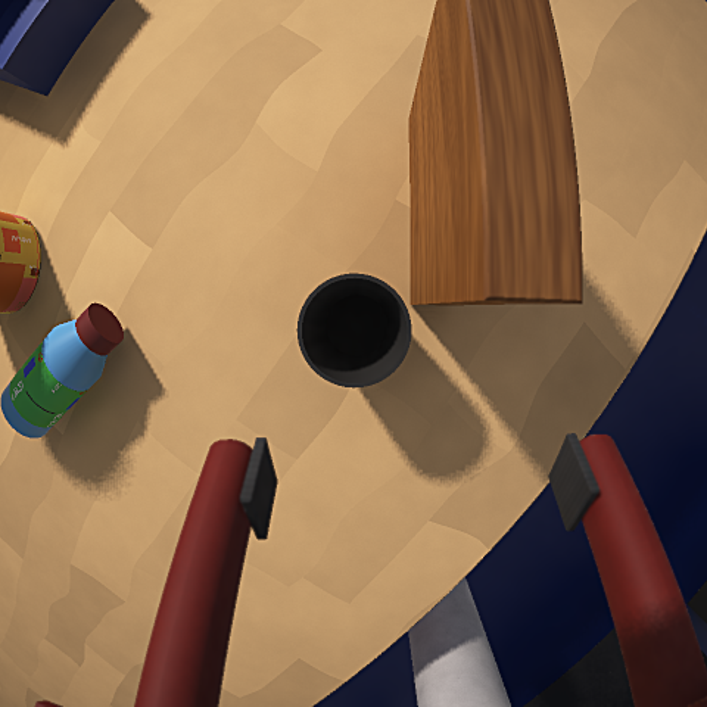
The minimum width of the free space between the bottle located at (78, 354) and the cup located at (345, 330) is 119 millimeters.
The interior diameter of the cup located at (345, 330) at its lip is 46 millimeters.
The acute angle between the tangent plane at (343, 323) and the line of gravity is 90 deg.
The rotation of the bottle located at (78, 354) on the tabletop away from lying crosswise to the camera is 36 deg.
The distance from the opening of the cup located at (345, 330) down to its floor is 55 millimeters.
